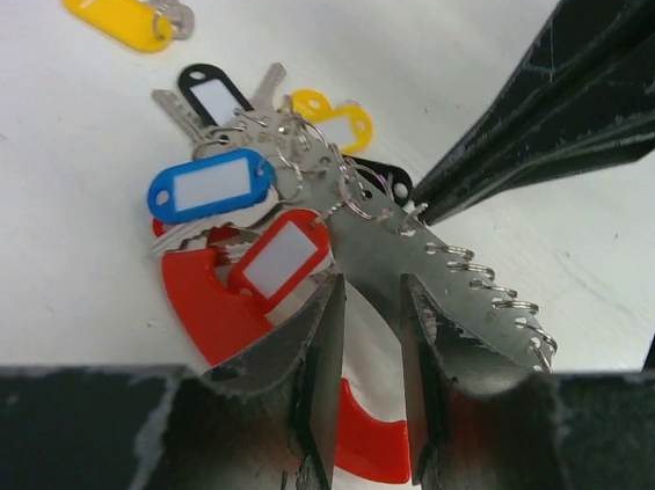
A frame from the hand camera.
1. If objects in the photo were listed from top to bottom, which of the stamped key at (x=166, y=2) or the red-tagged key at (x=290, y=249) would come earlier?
the stamped key
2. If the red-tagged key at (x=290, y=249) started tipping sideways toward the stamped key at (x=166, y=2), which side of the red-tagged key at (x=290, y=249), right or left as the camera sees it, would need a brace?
left
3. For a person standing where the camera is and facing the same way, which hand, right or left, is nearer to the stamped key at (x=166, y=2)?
left
